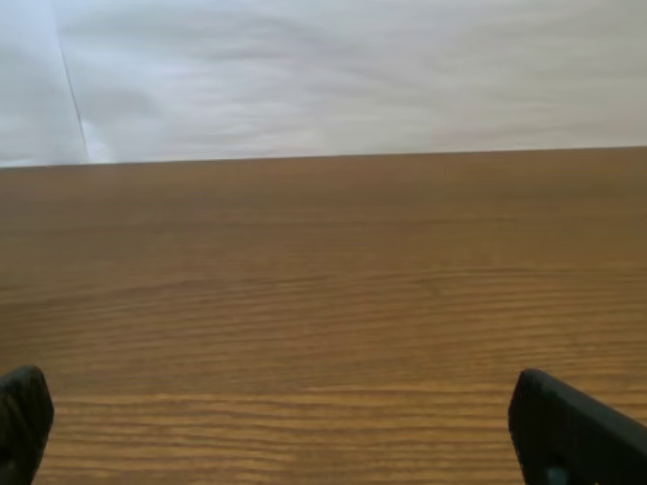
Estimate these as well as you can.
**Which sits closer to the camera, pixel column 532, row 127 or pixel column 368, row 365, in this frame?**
pixel column 368, row 365

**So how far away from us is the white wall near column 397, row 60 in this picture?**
approx. 59.6 cm

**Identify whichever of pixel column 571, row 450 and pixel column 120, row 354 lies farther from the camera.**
pixel column 120, row 354

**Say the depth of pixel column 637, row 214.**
approx. 53.2 cm

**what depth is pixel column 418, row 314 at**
approx. 38.3 cm

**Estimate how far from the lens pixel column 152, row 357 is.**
approx. 33.6 cm

